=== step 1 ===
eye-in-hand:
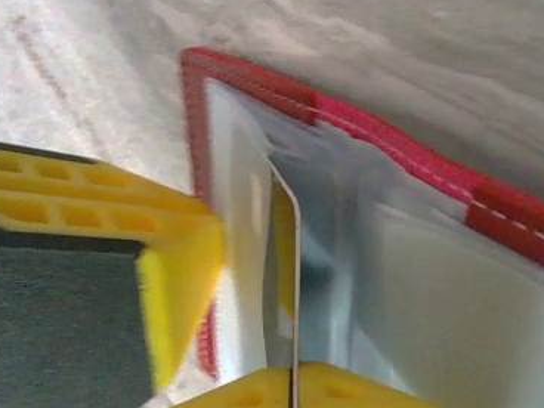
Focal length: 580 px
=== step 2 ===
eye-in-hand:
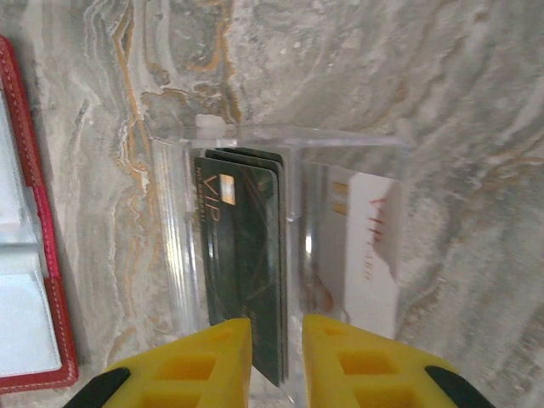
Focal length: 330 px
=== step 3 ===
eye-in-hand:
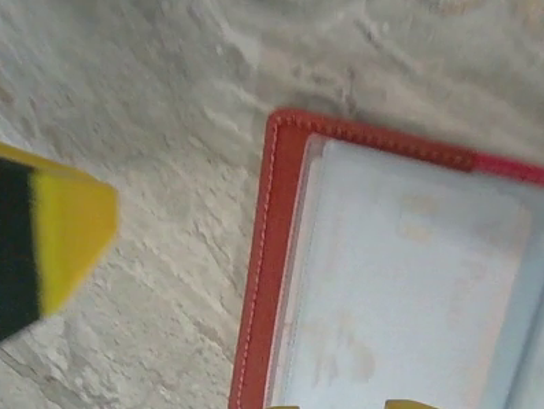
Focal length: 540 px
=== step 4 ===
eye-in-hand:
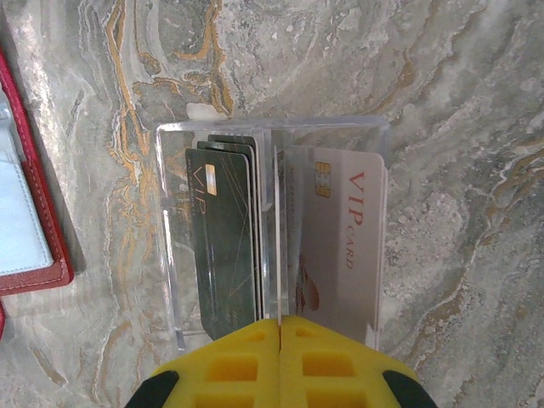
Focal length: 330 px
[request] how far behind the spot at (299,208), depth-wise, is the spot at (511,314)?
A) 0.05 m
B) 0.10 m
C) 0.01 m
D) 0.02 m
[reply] A) 0.05 m
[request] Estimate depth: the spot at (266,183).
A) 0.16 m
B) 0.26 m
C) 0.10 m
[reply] C) 0.10 m
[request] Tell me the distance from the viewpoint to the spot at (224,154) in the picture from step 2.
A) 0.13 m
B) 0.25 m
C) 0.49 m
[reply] A) 0.13 m
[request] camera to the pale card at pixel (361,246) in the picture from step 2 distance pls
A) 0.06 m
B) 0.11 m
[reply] B) 0.11 m
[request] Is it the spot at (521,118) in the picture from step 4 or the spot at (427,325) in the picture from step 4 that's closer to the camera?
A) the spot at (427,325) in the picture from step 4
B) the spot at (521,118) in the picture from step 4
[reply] B) the spot at (521,118) in the picture from step 4
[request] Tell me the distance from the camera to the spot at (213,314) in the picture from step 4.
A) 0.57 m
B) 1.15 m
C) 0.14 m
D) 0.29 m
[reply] C) 0.14 m
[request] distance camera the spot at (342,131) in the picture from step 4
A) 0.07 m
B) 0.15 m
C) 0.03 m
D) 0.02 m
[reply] B) 0.15 m
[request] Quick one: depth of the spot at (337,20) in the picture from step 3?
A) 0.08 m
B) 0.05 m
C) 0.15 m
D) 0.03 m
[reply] C) 0.15 m
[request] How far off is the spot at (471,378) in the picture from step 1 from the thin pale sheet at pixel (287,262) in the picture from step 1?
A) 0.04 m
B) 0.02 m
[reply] A) 0.04 m
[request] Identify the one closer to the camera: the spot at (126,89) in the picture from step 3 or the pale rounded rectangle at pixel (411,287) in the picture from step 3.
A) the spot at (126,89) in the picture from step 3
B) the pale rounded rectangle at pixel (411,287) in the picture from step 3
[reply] B) the pale rounded rectangle at pixel (411,287) in the picture from step 3
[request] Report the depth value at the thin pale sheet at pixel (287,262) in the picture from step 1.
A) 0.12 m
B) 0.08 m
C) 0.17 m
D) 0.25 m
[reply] A) 0.12 m
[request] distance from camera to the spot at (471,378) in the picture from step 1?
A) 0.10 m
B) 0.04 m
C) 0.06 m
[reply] A) 0.10 m
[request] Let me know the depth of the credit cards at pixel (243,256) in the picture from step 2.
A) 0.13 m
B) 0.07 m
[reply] A) 0.13 m
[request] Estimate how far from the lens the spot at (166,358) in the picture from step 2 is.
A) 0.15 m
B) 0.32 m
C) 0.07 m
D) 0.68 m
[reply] C) 0.07 m
